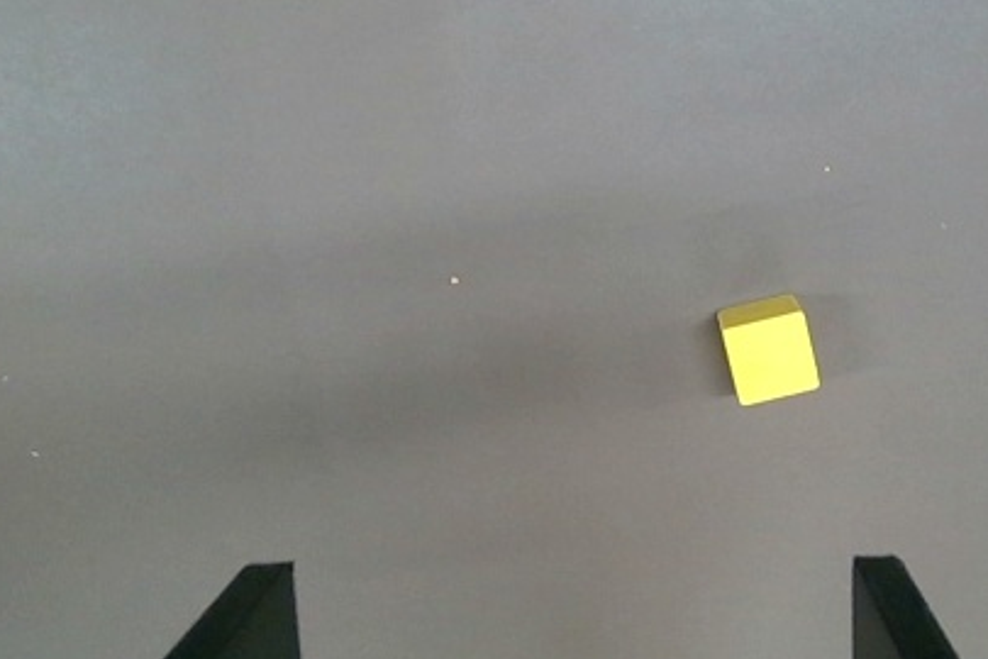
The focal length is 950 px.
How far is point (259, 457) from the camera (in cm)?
62.8
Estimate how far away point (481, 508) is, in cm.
63.0
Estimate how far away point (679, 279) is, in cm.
60.0
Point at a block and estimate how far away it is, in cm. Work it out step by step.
Pixel: (769, 352)
Endpoints: (725, 360), (811, 339)
Size in the image = √((811 - 725)² + (360 - 339)²) = 89 px
Real size ≈ 5.2 cm
Distance = focal length · real size / size in the image = 950 · 5.2 / 89 = 55.5 cm
